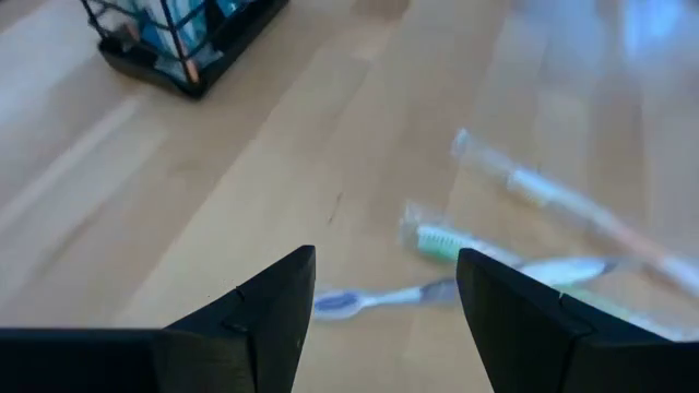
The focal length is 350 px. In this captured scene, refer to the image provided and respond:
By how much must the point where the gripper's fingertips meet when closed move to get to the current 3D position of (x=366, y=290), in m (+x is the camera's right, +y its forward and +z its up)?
(-0.002, 0.090, -0.032)

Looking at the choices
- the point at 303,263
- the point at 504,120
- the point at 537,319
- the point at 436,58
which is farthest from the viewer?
the point at 436,58

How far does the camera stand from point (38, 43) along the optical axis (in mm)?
261

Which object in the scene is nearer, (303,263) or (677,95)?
(303,263)

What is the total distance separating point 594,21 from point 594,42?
0.040m

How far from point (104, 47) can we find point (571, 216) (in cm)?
34.7

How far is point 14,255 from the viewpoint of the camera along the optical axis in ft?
0.606

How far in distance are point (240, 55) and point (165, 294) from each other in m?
0.192

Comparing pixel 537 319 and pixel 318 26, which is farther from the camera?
pixel 318 26

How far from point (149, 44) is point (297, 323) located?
0.235 metres

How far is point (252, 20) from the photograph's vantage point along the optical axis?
28.2 centimetres

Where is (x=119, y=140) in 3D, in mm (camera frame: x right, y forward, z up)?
(-152, 228, 39)

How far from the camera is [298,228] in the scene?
0.214 metres

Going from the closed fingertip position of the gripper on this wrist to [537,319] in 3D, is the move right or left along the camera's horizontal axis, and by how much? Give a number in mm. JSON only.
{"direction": "right", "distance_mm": 25}

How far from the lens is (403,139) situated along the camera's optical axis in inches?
10.23

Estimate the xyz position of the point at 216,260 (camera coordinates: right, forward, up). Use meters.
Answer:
(-0.076, 0.198, -0.034)

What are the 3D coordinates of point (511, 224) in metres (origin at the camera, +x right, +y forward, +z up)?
(0.106, 0.235, -0.016)

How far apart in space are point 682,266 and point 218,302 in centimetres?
29.2

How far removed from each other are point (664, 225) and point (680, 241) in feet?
0.046

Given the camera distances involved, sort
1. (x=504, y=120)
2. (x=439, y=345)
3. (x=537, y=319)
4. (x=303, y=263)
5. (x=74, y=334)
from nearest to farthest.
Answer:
(x=74, y=334) → (x=537, y=319) → (x=303, y=263) → (x=439, y=345) → (x=504, y=120)

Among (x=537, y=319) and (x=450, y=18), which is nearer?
(x=537, y=319)

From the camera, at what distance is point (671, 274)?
22.8cm

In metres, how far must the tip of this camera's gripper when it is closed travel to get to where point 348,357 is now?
0.096

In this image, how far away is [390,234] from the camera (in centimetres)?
22.0

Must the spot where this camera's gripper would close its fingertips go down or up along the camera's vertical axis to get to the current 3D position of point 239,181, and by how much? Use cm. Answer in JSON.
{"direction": "up", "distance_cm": 3.1}

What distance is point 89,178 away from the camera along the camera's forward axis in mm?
212

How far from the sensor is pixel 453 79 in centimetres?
30.1
